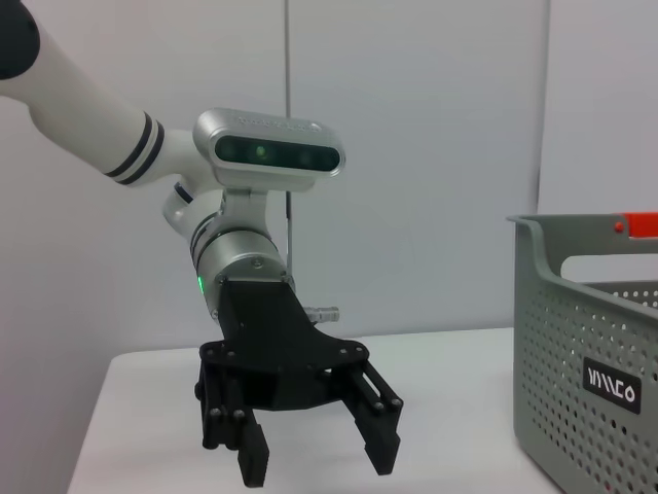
Query: Which is the closer of the two, the point at x=134, y=82 or the point at x=165, y=429?
Result: The point at x=165, y=429 is closest.
Query: Which is the closer of the two, the point at x=295, y=317 or the point at x=488, y=82?
Result: The point at x=295, y=317 is closest.
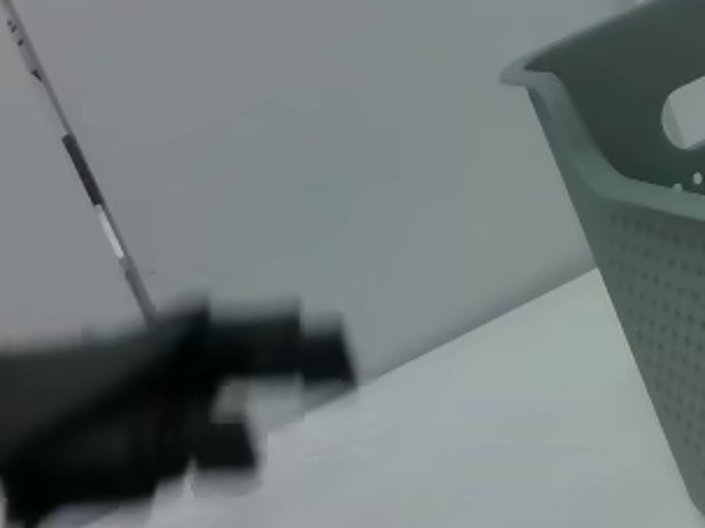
Query: Which is the closer of the two, the point at x=513, y=31 or the point at x=489, y=473?
Result: The point at x=489, y=473 is closest.
Query: Which is the closer of the two, the point at x=136, y=366 or the point at x=3, y=87?
Result: The point at x=136, y=366 is closest.
